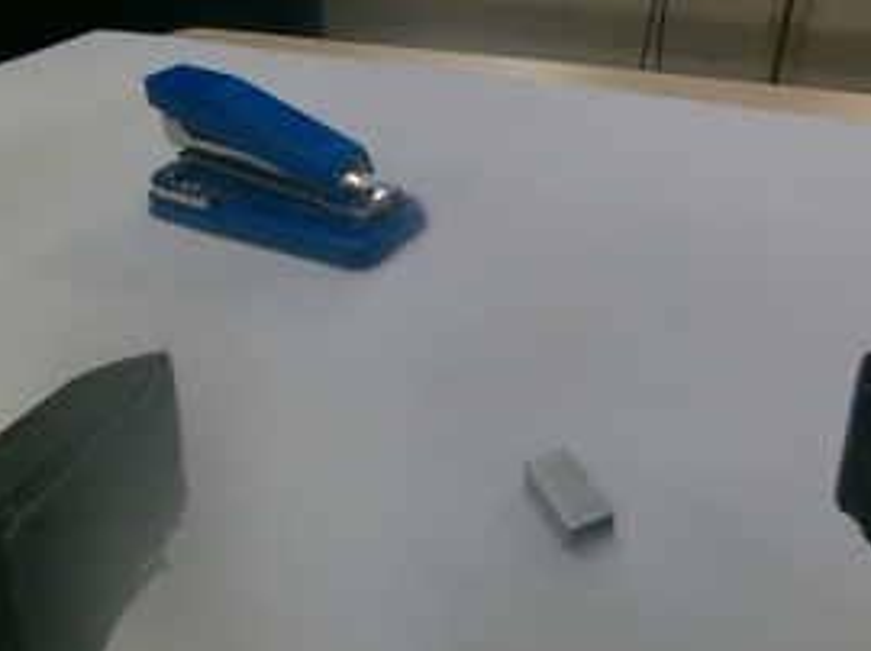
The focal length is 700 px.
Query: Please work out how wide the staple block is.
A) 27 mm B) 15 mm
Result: B
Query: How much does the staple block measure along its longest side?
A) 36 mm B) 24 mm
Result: B
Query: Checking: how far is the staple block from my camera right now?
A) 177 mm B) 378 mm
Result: A
